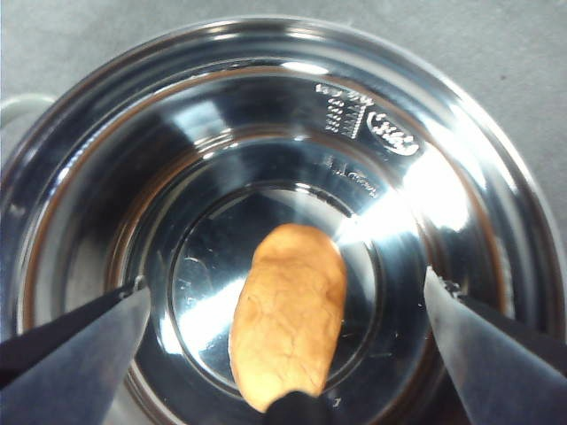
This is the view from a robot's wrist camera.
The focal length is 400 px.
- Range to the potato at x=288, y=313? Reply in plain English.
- The camera is separated from the potato at x=288, y=313 by 17.9 cm.
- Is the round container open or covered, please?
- It is open at the top, so its inside can be seen.
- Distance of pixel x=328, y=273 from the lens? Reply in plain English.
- By my estimate, pixel x=328, y=273 is 18.6 cm from the camera.
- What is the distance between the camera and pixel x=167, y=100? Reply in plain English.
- The distance from the camera to pixel x=167, y=100 is 18.6 cm.
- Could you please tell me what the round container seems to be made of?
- It seems to be made of shiny, polished metal, possibly stainless steel.
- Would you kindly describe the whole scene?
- A shiny, round metal container sits on a grey surface, with a single orange-tan, oblong object lying inside it. Blurry gripper fingers reach in from the left and right edges, and a dark, rounded shape shows at the bottom. Bright reflections gleam on the metal, and there are some markings on its inner wall.
